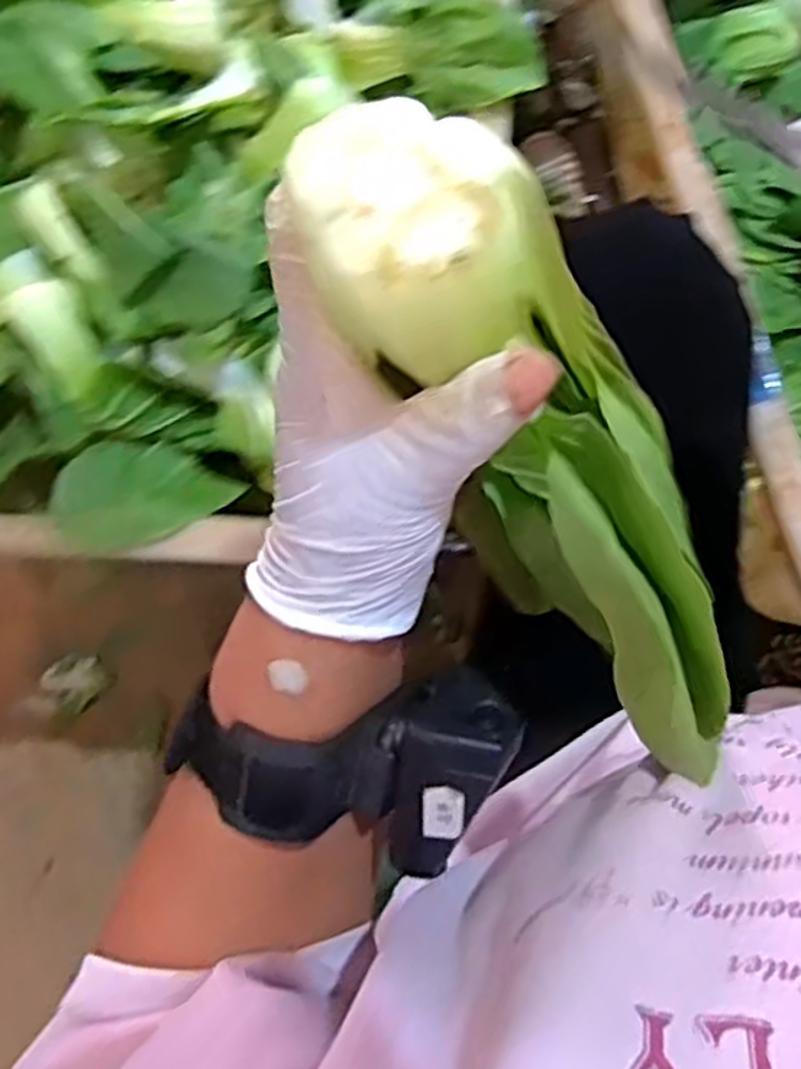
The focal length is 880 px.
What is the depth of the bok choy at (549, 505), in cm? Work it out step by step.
Endpoints: (361, 103), (707, 784)
Real size ≈ 21.1 cm
Size in pixels = √((707 - 361)² + (784 - 103)²) = 764 px
Depth = focal length · real size / size in pixels = 880 · 21.1 / 764 = 24.3 cm
